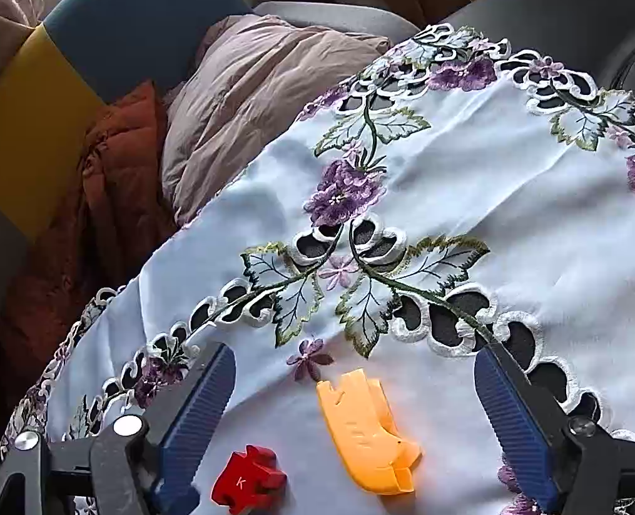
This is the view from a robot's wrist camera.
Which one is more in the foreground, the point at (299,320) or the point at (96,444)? the point at (96,444)
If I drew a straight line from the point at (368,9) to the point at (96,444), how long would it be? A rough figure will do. 23 inches
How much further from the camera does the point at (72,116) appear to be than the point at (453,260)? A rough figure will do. 19 inches
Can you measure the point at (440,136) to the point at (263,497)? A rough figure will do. 10 inches
